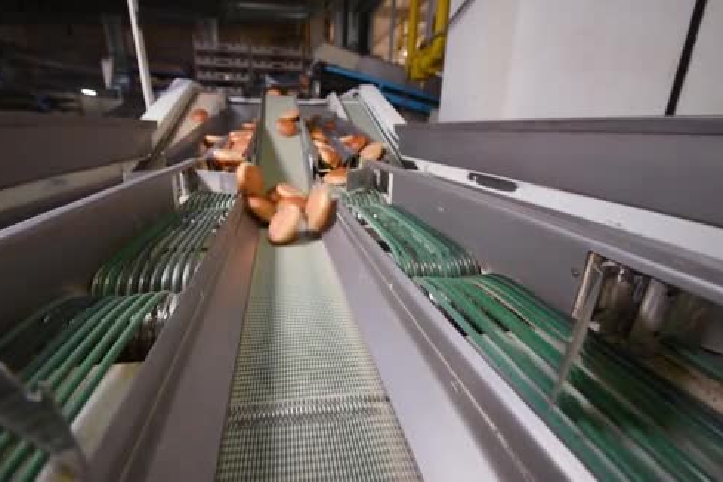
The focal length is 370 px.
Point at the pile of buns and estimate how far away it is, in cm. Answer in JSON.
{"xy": [284, 206], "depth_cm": 109.3}
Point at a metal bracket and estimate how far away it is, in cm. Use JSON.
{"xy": [581, 317], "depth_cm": 40.0}
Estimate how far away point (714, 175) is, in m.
0.53
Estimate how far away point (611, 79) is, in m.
0.92
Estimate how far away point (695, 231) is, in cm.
55.6
